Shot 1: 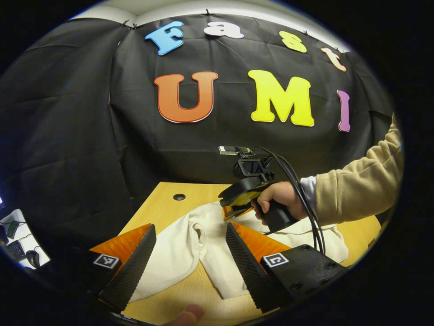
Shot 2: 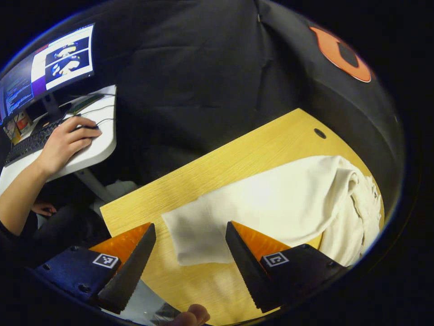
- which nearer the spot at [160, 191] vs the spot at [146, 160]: spot at [160, 191]
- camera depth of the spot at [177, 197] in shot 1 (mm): 562
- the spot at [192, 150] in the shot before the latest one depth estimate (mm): 642
